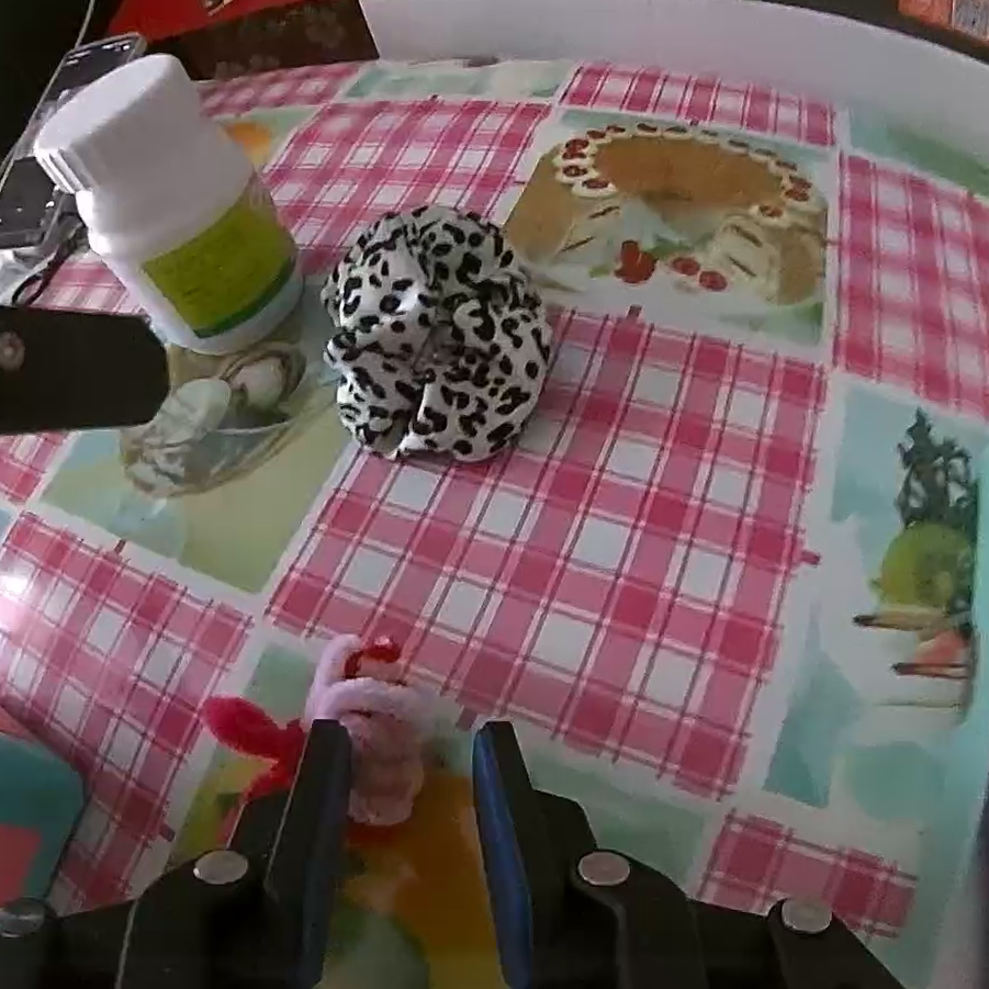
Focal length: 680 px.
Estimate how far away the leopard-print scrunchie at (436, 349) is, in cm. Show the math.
Real size ≈ 5.7 cm
Edges: (332, 335), (552, 335)
Size in the image = 552 - 332 = 220 px
Distance = focal length * real size / size in the image = 680 * 5.7 / 220 = 17.6 cm
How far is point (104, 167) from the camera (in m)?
0.149
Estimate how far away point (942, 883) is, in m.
0.097
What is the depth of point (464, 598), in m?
0.161
